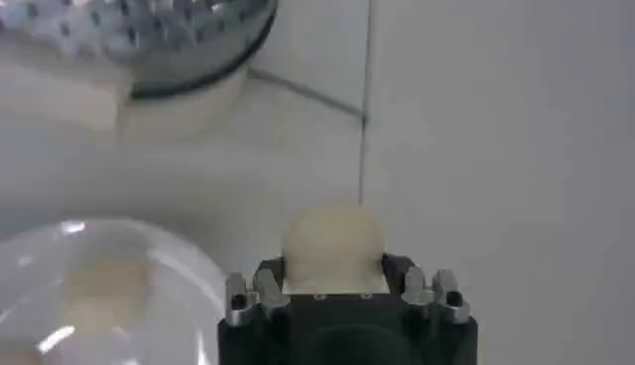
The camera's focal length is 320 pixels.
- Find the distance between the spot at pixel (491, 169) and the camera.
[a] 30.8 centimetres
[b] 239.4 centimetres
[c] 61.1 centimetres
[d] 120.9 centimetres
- [c]
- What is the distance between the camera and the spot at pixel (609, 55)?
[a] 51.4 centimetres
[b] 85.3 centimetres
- [b]
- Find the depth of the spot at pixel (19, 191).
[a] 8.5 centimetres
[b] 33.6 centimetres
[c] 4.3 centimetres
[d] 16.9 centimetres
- [b]
